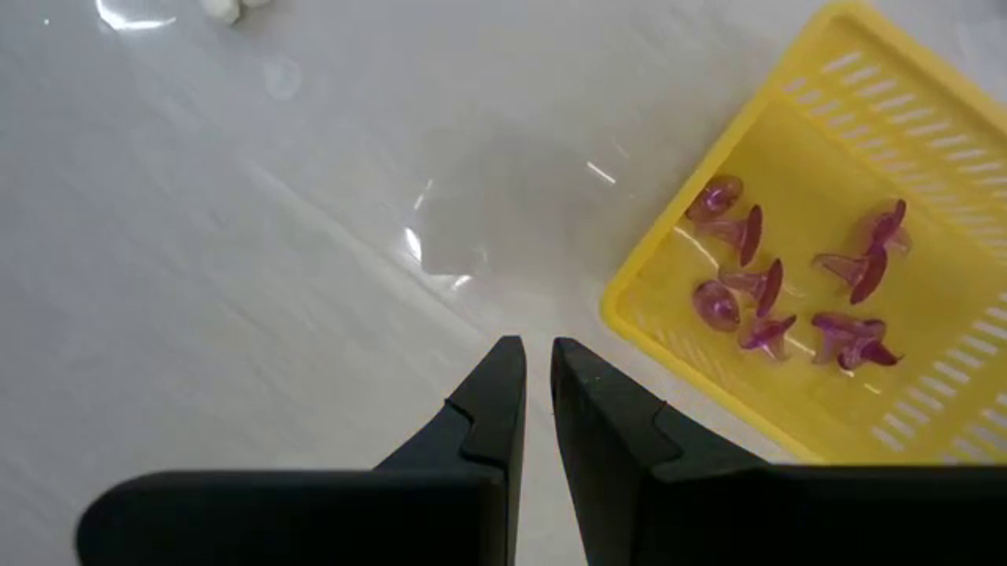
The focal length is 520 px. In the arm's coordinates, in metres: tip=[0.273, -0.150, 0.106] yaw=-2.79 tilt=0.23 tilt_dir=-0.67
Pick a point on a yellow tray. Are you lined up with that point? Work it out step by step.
Yellow tray: at (866, 128)
Going straight down, the gripper lands at: (555, 285)
Error right in the image ≈ 0.107 m
Error up in the image ≈ 0.061 m
Image right, in the arm's axes = (cos(yaw), sin(yaw)) = (cos(-2.79), sin(-2.79)) = (-0.939, -0.344)
Image up, in the arm's axes = (-sin(yaw), cos(yaw)) = (0.344, -0.939)
Move = error right × image right + error up × image up = 0.107 × (-0.939, -0.344) + 0.061 × (0.344, -0.939) = (-0.079, -0.094) m
Target = tip + move = (0.273, -0.150) + (-0.079, -0.094) = (0.194, -0.244) m
Distance to move = √((-0.079)² + (-0.094)²) = 0.123 m
Lined up (within 0.02 m)? 0.123 ≥ 0.02, so no
